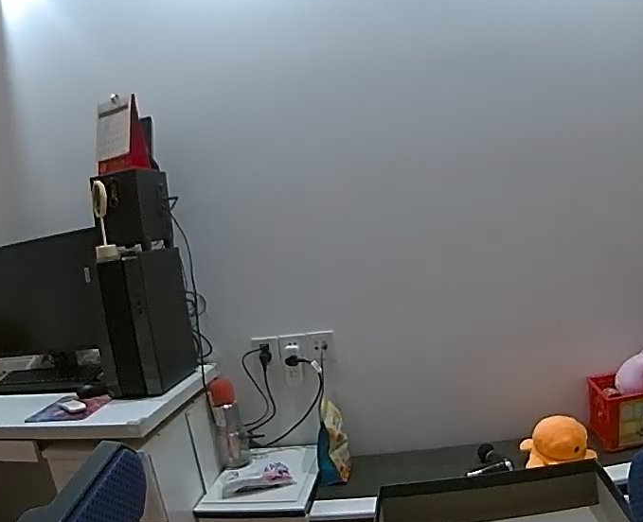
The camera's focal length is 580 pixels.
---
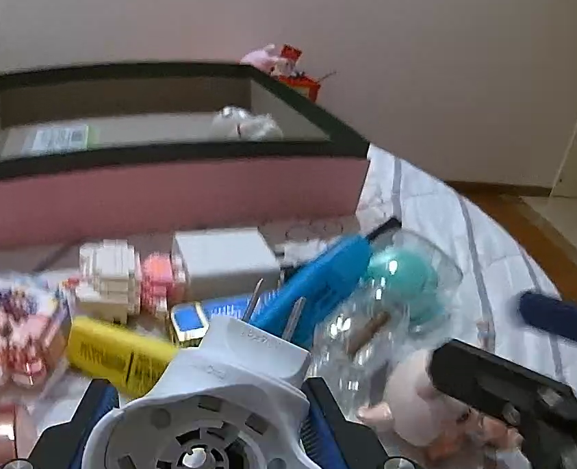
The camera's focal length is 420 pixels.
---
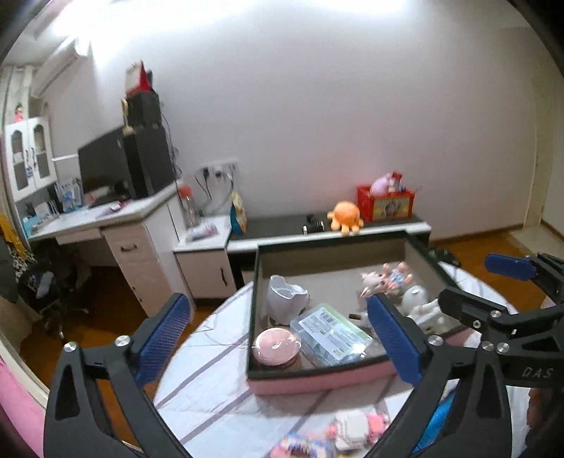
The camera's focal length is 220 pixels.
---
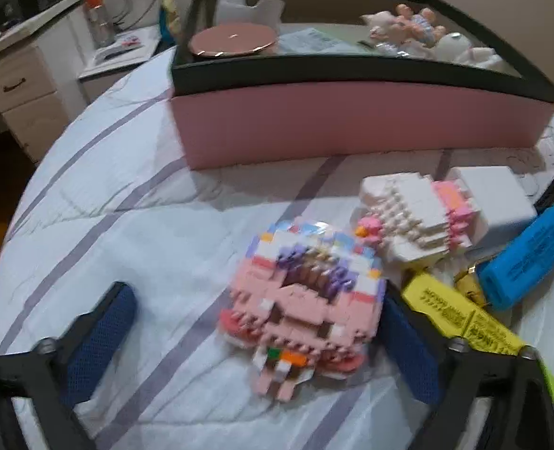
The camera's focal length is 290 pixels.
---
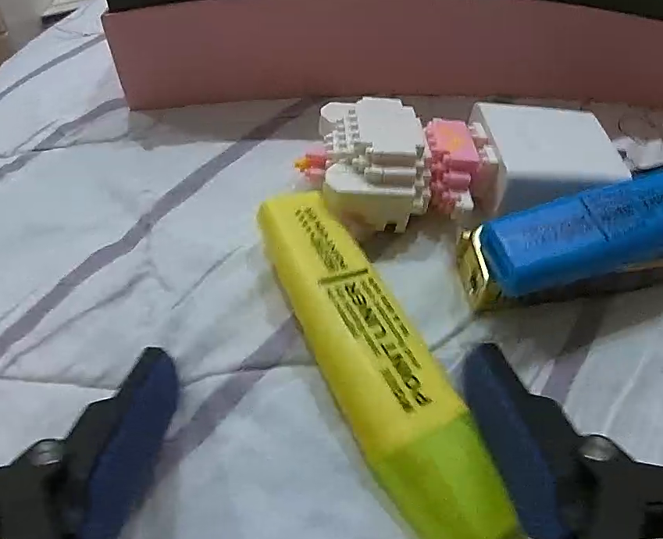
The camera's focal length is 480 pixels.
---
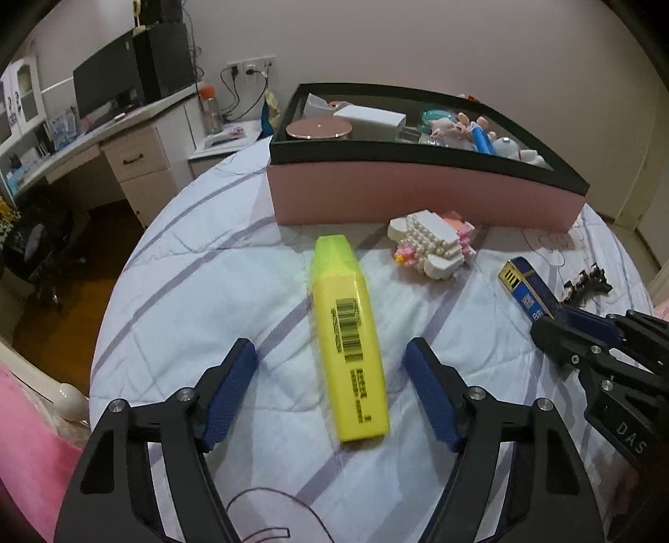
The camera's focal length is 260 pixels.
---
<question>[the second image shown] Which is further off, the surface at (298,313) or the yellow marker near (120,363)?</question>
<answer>surface at (298,313)</answer>
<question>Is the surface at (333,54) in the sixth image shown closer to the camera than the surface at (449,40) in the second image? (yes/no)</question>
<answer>yes</answer>
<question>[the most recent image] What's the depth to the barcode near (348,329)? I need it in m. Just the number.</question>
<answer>0.1</answer>
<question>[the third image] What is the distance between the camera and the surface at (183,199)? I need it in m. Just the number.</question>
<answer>1.2</answer>
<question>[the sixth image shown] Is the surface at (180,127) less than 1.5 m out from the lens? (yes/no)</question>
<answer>yes</answer>
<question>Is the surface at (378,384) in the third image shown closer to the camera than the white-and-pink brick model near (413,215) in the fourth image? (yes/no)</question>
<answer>no</answer>
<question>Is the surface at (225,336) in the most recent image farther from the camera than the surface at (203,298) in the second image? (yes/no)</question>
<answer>no</answer>
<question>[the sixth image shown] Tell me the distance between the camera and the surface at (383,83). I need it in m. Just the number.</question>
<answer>1.0</answer>
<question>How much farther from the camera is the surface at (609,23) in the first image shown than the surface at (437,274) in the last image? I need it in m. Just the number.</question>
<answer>1.4</answer>
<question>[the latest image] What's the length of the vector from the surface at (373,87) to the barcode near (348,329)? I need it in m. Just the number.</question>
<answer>0.3</answer>
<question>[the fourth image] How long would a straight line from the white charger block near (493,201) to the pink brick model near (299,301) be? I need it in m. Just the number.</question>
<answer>0.1</answer>
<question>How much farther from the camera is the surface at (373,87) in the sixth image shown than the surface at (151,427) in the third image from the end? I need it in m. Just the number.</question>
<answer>0.2</answer>
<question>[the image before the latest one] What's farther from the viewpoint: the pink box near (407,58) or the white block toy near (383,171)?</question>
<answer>pink box</answer>
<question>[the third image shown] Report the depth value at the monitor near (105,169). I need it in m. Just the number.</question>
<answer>1.0</answer>
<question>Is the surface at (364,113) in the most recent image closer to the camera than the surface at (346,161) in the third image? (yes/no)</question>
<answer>yes</answer>
